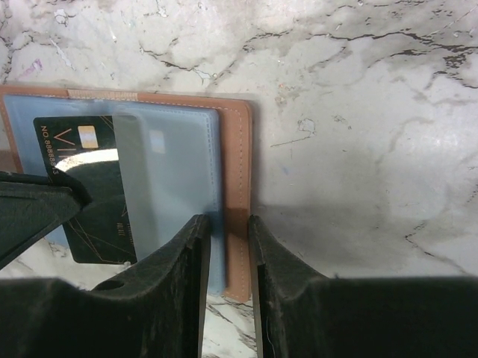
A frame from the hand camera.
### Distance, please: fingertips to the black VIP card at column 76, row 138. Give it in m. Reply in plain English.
Straight-line range from the fingertips to the black VIP card at column 76, row 138: 0.087m.

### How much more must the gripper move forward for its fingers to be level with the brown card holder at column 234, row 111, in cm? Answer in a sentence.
Along where the gripper points, the separation between its tips and the brown card holder at column 234, row 111 is 2.6cm.

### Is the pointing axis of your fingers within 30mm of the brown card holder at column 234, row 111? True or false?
False

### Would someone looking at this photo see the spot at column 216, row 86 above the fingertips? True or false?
True.

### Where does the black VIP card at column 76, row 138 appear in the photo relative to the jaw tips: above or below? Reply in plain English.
In the photo, the black VIP card at column 76, row 138 is above the jaw tips.

